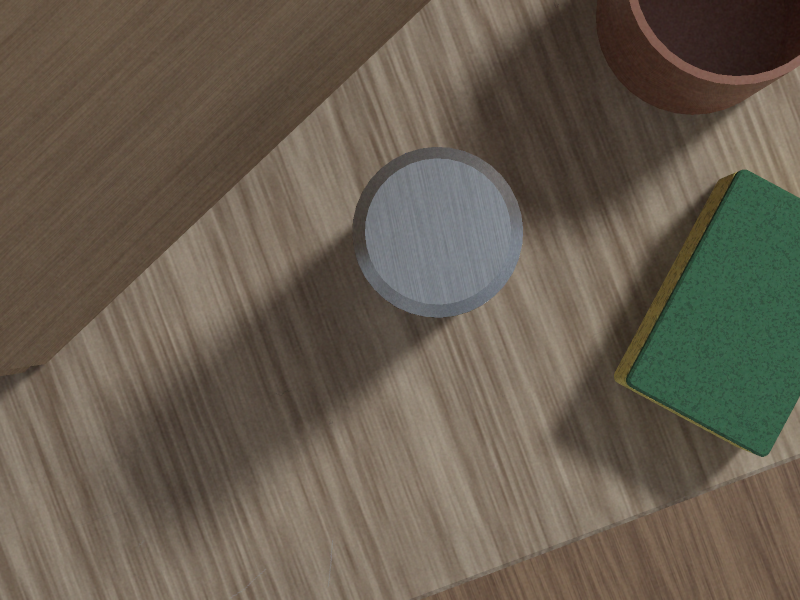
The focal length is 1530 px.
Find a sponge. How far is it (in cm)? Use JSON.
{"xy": [728, 319], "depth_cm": 56.5}
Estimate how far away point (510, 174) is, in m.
0.604
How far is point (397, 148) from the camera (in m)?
0.604
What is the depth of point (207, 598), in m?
0.603
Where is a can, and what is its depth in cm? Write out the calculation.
Location: (437, 232)
Edges: (352, 232), (522, 232)
Size in the image = 522 - 352 = 170 px
True size ≈ 5.3 cm
Depth = focal length × true size / size in the image = 1530 × 5.3 / 170 = 47.7 cm
